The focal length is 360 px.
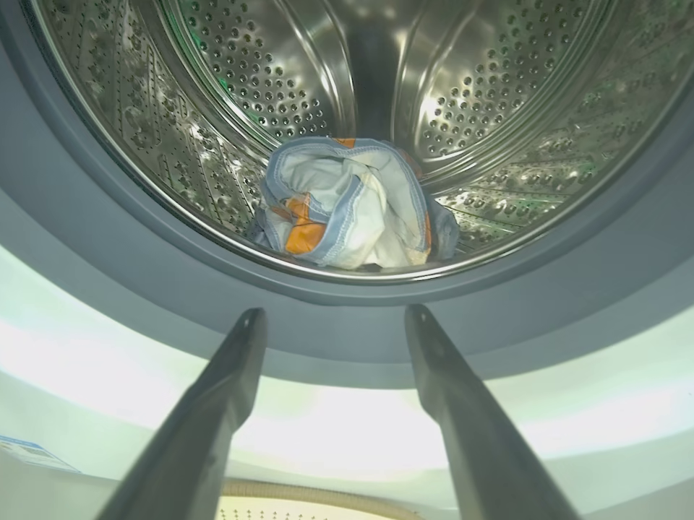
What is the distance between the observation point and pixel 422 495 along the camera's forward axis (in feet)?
1.017

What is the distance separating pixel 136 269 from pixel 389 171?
19.7cm

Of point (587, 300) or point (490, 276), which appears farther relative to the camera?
point (490, 276)

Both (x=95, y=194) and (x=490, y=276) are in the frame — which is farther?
(x=490, y=276)

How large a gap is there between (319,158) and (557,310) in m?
0.209

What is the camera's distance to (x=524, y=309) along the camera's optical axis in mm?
189

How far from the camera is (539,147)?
404 mm

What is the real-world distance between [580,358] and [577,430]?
0.233 ft

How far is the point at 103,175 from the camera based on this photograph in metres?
0.174

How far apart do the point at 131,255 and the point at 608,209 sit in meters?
0.239

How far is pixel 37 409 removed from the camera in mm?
236

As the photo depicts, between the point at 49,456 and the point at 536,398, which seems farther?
the point at 49,456

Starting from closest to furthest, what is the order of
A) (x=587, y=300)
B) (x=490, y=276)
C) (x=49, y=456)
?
1. (x=587, y=300)
2. (x=490, y=276)
3. (x=49, y=456)

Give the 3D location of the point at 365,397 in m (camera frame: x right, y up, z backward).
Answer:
(0.011, -0.084, -0.220)

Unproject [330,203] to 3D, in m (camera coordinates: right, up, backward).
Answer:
(-0.013, 0.043, -0.264)

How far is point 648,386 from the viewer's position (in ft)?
0.597

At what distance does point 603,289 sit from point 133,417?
280 millimetres

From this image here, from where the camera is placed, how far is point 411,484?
29.1 cm

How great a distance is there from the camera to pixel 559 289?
0.588 ft

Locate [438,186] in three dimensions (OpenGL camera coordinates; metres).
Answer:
(0.123, 0.099, -0.475)

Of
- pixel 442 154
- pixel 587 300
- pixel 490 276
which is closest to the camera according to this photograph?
pixel 587 300

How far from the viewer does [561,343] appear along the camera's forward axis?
0.546 feet

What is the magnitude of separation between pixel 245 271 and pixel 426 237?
0.151m
